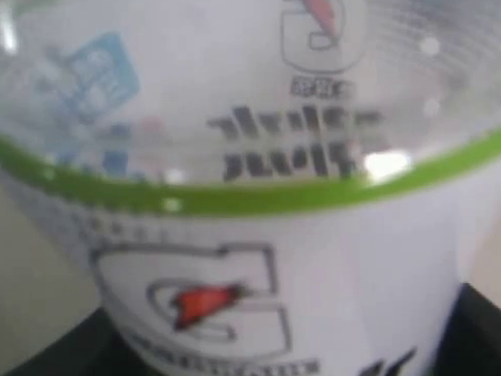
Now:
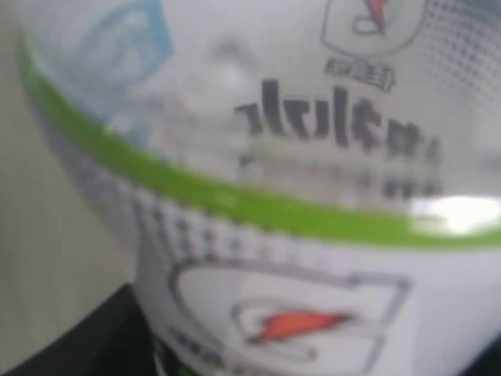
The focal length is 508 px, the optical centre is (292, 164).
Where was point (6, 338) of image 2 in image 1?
out of view
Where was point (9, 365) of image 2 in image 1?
out of view
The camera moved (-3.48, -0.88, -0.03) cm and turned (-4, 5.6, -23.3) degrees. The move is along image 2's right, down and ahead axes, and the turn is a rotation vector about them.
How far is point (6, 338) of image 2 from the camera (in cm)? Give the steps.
Match in image 1: out of view, so can't triangulate
Estimated depth: about 15.3 cm
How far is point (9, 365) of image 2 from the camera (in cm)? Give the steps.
Match in image 1: out of view, so can't triangulate
Estimated depth: about 14.9 cm
